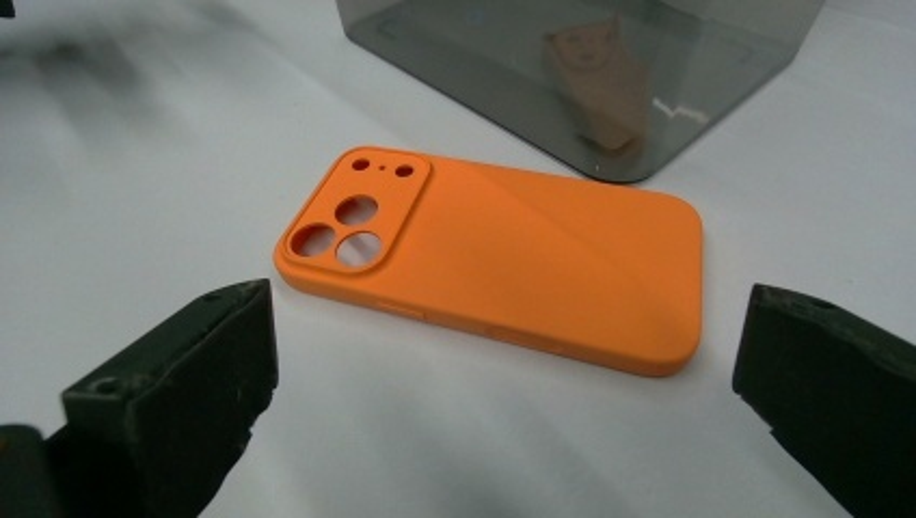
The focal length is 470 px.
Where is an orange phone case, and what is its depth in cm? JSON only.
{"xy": [536, 260], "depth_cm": 16.5}
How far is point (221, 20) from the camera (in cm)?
33.3
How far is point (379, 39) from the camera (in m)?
0.29
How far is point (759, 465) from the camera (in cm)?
13.0
